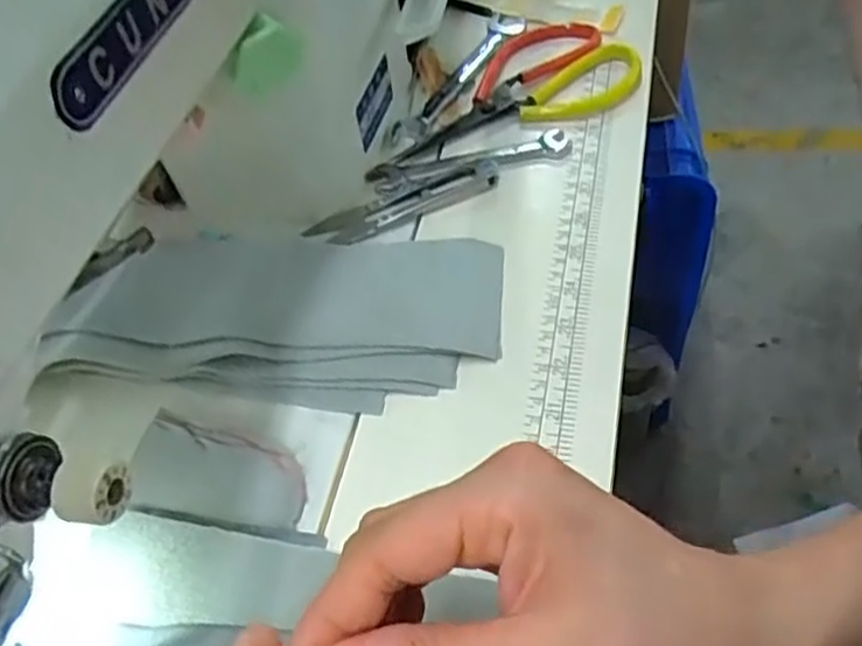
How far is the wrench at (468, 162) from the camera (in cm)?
46.3
